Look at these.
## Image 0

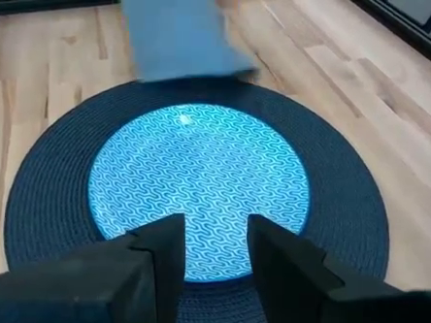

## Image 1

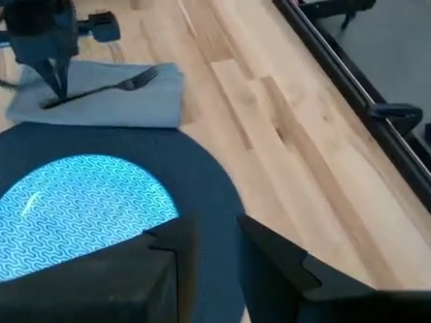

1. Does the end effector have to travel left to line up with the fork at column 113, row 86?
yep
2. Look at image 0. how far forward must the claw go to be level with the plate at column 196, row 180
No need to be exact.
roughly 199 millimeters
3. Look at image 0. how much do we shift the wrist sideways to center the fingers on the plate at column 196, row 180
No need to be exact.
3 millimeters left
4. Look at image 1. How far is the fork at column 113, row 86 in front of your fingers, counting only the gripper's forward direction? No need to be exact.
roughly 390 millimeters
